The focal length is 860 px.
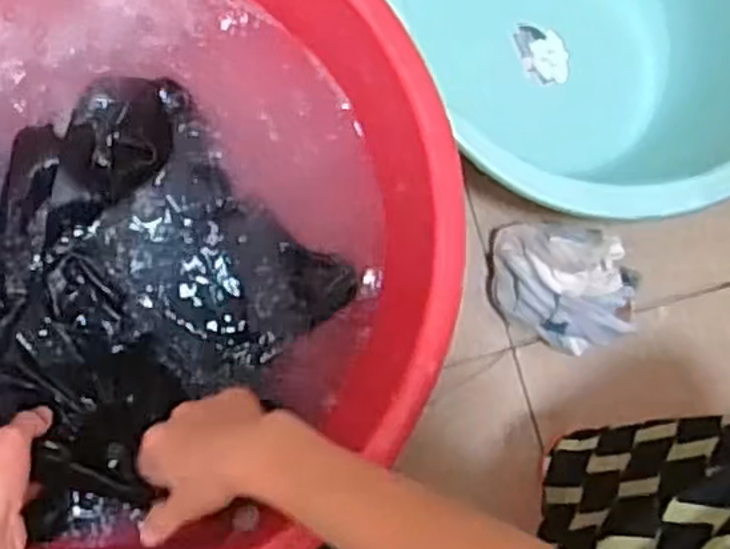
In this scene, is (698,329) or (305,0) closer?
(305,0)

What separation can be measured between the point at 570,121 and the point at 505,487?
1.115ft

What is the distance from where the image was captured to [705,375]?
0.83 metres

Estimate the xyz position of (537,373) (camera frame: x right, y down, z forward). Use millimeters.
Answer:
(154, 89, 796)

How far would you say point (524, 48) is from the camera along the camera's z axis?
804mm

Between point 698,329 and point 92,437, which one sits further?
point 698,329

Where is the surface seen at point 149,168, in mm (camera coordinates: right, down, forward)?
(-162, -80, 634)

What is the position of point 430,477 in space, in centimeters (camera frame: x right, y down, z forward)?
(5.6, 17.6, 76.7)

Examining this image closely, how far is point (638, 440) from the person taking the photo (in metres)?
0.59

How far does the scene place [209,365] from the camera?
2.085ft

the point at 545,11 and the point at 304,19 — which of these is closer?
the point at 304,19

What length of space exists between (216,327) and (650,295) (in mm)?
417

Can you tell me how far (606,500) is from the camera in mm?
586

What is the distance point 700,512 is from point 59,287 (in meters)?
0.44

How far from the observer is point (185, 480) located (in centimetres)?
50.8

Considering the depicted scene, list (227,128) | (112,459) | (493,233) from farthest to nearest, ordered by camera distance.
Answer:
(493,233)
(227,128)
(112,459)

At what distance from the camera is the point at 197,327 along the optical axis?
0.64 m

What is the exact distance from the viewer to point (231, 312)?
64.9 cm

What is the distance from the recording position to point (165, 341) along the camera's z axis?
24.86 inches

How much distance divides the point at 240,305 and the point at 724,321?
468 millimetres

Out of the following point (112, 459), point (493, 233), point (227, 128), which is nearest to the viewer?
point (112, 459)

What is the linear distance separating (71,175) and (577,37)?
472 mm

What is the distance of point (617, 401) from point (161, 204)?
1.490ft
